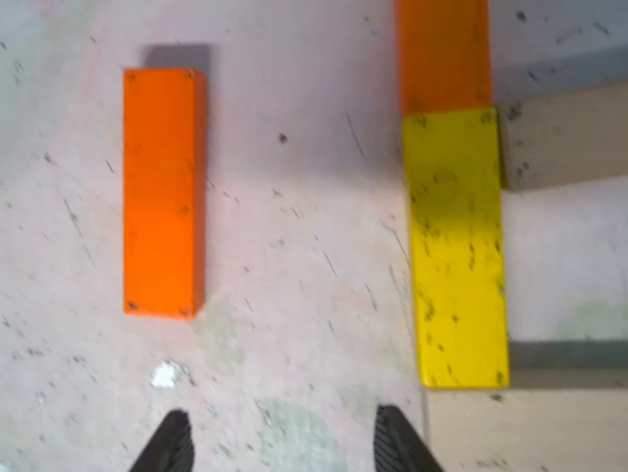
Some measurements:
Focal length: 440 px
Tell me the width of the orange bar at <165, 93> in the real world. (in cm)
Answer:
3.1
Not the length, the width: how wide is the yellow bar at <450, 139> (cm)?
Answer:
3.0
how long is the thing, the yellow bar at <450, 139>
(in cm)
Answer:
8.9
